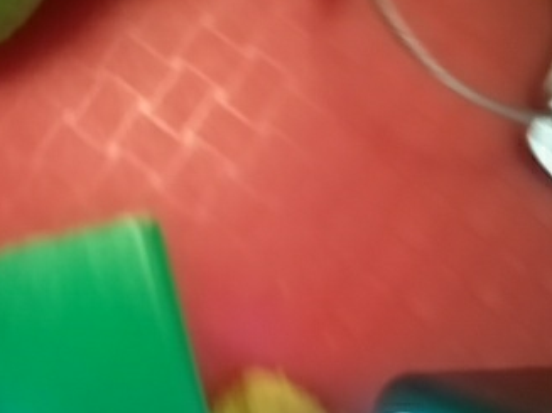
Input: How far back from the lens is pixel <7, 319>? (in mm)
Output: 61 mm
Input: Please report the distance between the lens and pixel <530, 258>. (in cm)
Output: 9.7 cm
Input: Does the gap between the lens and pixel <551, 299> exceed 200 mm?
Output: nope
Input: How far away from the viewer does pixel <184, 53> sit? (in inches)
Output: 3.4 in
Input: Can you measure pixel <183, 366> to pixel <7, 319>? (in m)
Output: 0.022 m
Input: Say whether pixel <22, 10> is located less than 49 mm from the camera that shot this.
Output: nope
